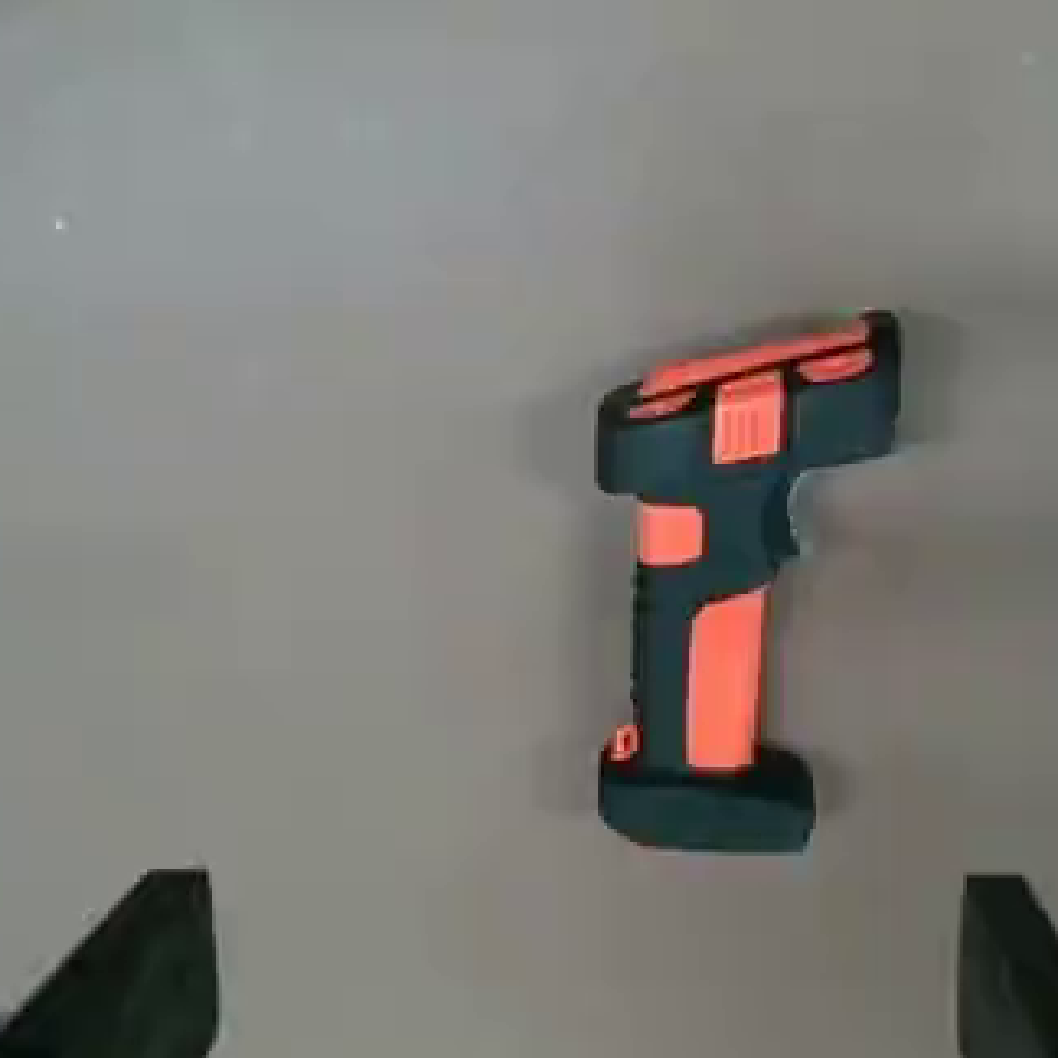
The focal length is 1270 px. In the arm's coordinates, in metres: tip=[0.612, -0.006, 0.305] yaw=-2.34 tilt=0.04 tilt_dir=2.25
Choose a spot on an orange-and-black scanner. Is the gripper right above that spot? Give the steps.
Orange-and-black scanner: pixel (710, 439)
Spot straight below the gripper: (655, 498)
Gap right in the picture ≈ 0.017 m
Gap up in the picture ≈ 0.021 m
Picture right, in the arm's axes = (cos(yaw), sin(yaw)) = (cos(-2.34), sin(-2.34)) = (-0.696, -0.718)
Picture up, in the arm's axes = (-sin(yaw), cos(yaw)) = (0.718, -0.696)
Move = gap right × picture right + gap up × picture up = 0.017 × (-0.696, -0.718) + 0.021 × (0.718, -0.696) = (0.003, -0.027) m
New position = tip + move = (0.612, -0.006) + (0.003, -0.027) = (0.615, -0.033) m
Distance to move = √(0.003² + (-0.027)²) = 0.027 m
Lined up (within 0.02 m)? 0.027 ≥ 0.02, so no
